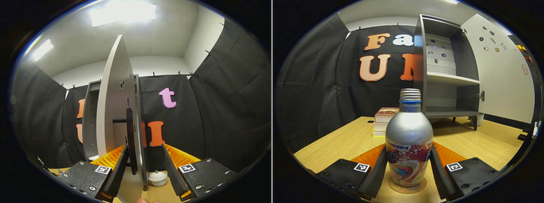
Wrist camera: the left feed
How far away from the viewer does the spot at pixel (145,106) sit?
[A] 0.92 metres [B] 0.45 metres
A

Compute the norm of the vector from the spot at pixel (209,121) to the door at (115,113).
[A] 0.93 metres [B] 1.86 metres
A

Do you think the door at (115,113) or the spot at pixel (218,121) is closer to the camera?
[A] the door at (115,113) [B] the spot at pixel (218,121)
A

Give the depth of the spot at pixel (145,114) relative to the camera.
[A] 0.48 metres [B] 0.88 metres
B

How far off is the spot at pixel (145,114) from the spot at pixel (145,106)?
[A] 0.73 metres [B] 0.10 metres [C] 0.37 metres [D] 0.19 metres
B

